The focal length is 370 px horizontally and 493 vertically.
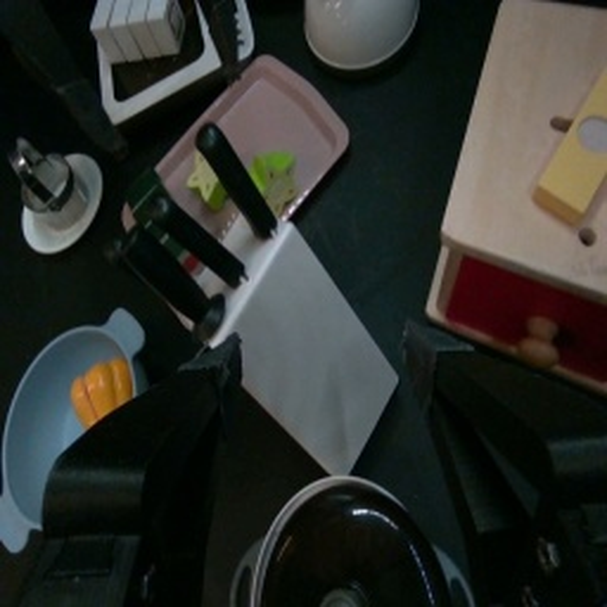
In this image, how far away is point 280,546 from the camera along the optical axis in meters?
0.233

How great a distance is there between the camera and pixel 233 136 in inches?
16.24

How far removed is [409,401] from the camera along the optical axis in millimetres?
292
